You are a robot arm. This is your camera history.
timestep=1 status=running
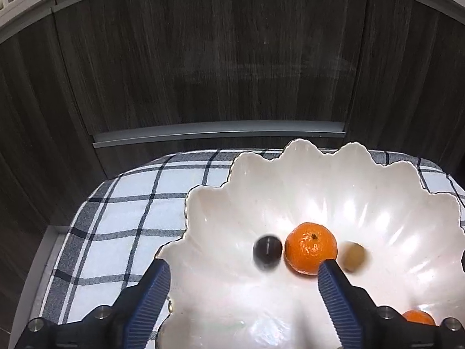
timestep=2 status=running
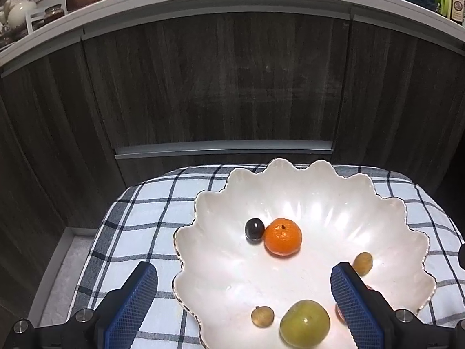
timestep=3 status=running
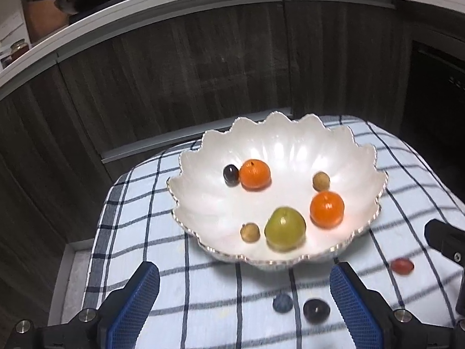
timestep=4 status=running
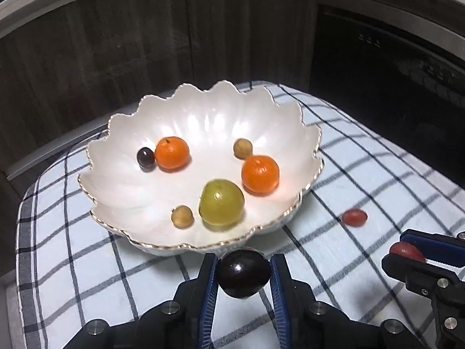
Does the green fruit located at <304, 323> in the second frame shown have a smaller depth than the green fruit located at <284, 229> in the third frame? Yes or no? yes
